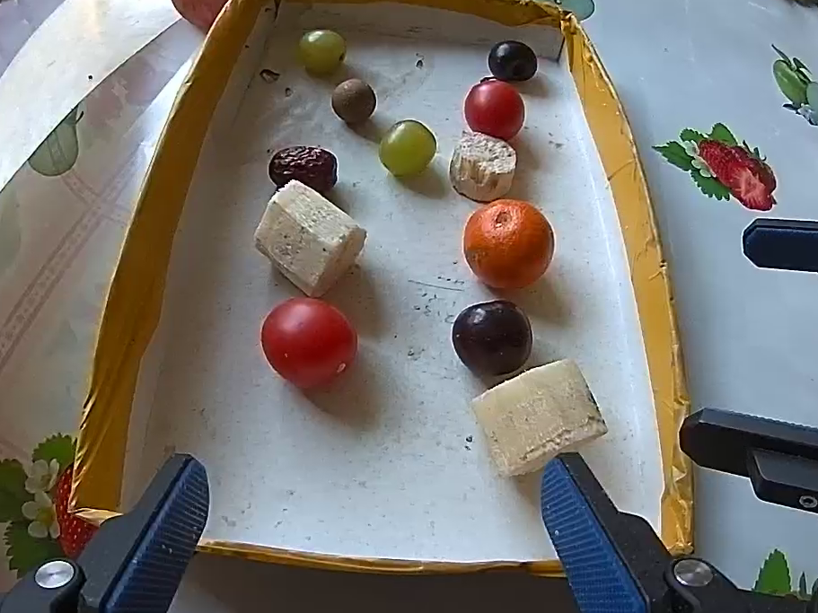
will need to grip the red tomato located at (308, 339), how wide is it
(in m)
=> 0.029 meters, roughly.
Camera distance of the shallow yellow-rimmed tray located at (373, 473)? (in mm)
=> Depth: 183 millimeters.
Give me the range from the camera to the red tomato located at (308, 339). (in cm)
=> It's 18.0 centimeters away.
